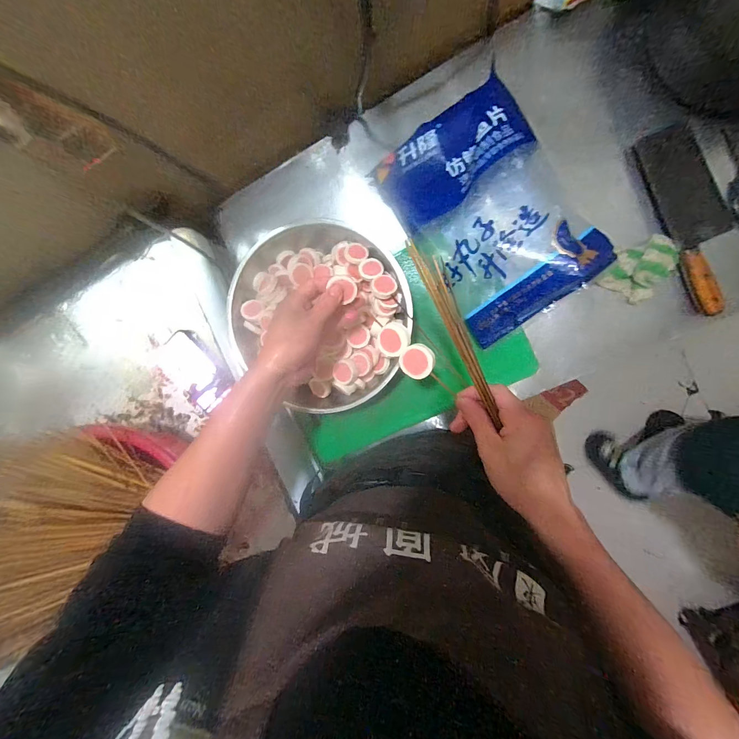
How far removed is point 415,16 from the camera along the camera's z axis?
0.51 m

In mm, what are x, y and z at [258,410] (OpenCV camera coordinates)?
(-130, 48, 378)

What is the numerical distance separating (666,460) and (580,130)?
104.0cm

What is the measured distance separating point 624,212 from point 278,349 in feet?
2.06

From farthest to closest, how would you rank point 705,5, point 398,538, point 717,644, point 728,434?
point 717,644, point 728,434, point 705,5, point 398,538

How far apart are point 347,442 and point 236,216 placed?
0.51m

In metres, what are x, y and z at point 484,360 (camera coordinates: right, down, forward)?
(0.205, -0.015, 0.575)

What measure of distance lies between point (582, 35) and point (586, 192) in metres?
0.23

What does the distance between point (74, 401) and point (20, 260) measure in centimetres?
30.5

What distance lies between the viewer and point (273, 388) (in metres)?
0.38

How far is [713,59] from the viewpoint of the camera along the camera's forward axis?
46.7cm

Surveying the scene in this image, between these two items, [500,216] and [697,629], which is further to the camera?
[697,629]

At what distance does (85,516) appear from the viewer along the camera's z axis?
59.3 cm

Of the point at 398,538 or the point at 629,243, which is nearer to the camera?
the point at 398,538

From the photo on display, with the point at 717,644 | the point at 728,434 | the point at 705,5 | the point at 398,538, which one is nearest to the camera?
the point at 398,538

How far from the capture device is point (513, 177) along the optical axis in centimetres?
46.8

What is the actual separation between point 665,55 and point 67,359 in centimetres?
119.0

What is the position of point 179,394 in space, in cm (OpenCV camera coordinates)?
(-37.0, 4.9, 62.8)

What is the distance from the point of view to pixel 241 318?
1.830 feet

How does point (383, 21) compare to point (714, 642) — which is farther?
point (714, 642)

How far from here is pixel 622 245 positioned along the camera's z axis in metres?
0.56

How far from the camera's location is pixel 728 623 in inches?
45.65

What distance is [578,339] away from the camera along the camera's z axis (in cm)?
59.0
